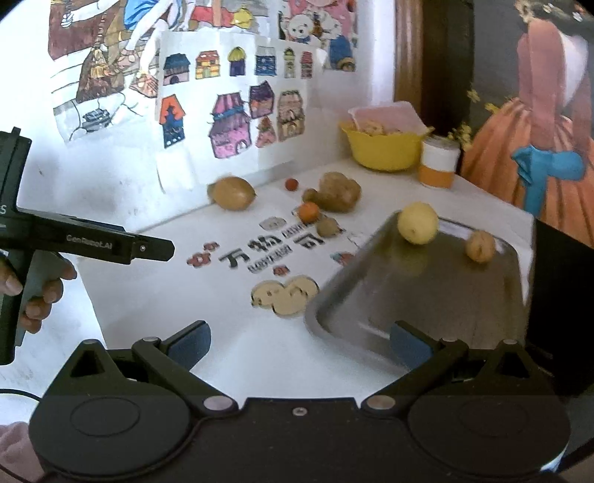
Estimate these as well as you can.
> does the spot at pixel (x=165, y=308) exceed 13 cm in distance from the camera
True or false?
true
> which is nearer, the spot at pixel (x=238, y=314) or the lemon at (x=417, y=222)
the spot at pixel (x=238, y=314)
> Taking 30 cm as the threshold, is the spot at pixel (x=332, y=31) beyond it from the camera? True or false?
true
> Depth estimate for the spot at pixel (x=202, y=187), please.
roughly 43.9 cm
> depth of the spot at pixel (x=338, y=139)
roughly 63.5 cm
